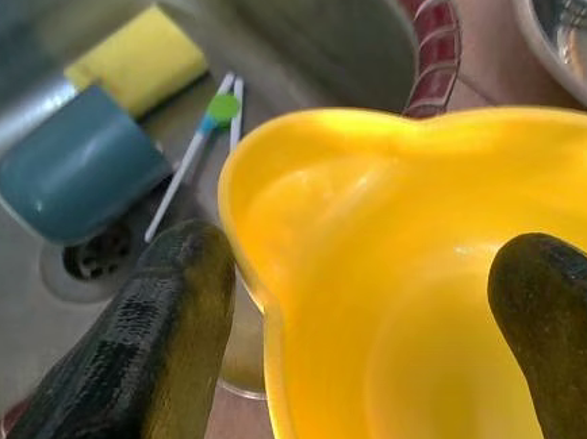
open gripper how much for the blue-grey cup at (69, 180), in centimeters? 9.2 centimeters
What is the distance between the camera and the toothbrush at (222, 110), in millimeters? 414 millimeters
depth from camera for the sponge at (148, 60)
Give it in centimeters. 42.2 centimeters
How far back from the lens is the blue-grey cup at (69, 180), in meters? 0.334 meters
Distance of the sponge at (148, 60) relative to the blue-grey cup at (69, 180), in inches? 5.3 inches
